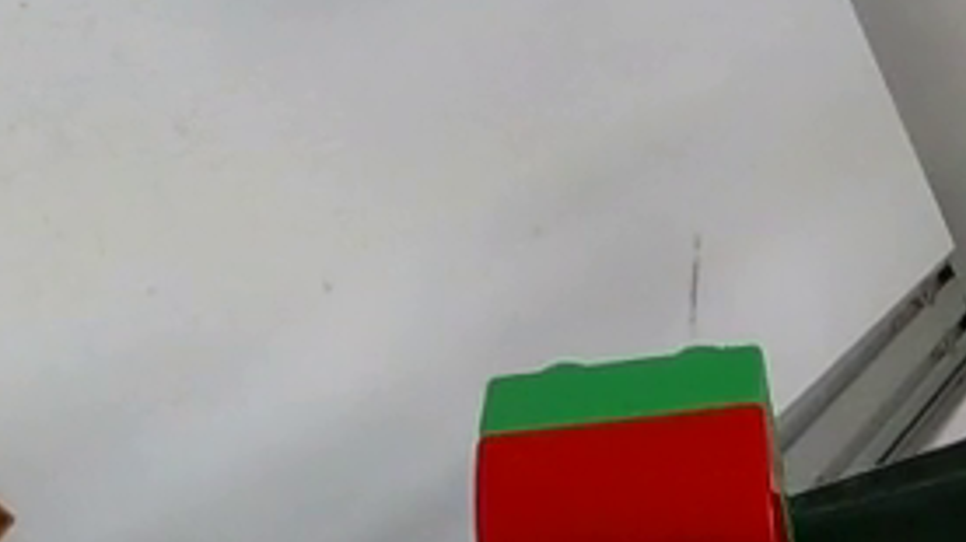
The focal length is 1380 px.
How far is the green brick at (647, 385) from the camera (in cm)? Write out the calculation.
True span ≈ 3.1 cm
Opposite edges: (484, 402), (763, 374)
Span in pixels = √((763 − 484)² + (402 − 374)²) = 280 px
Distance = focal length × true span ÷ span in pixels = 1380 × 3.1 ÷ 280 = 15.3 cm
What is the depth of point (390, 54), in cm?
46.6
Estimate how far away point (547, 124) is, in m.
0.52
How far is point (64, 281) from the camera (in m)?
0.36
